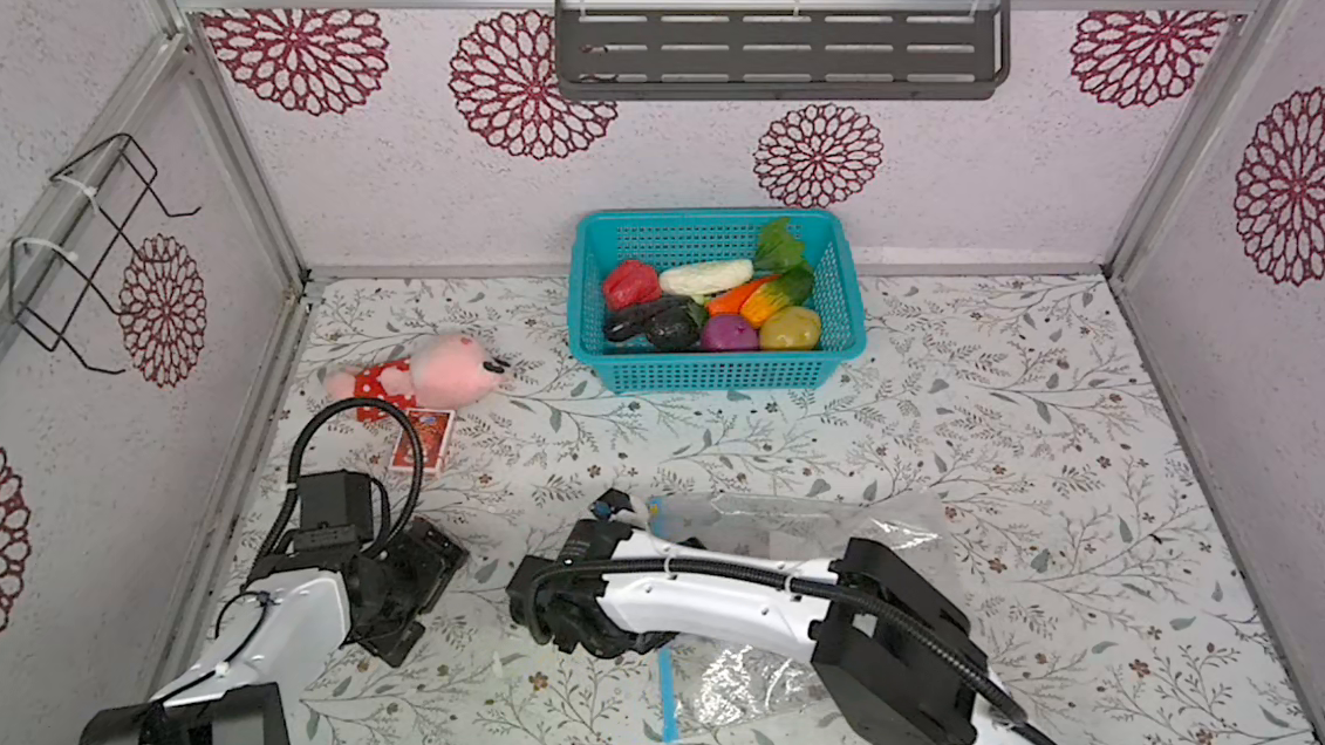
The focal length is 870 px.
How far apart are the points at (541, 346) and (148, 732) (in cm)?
73.5
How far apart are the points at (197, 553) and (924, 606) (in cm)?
84.6
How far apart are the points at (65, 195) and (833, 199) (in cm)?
88.1
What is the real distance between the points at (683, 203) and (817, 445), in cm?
38.8
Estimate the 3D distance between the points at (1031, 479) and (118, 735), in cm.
91.4
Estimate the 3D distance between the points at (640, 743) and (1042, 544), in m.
0.490
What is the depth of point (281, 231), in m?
1.196
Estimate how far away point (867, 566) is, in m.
0.561
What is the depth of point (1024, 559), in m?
0.960
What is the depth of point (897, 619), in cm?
59.0
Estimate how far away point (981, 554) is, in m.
0.963
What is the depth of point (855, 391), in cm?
111.0
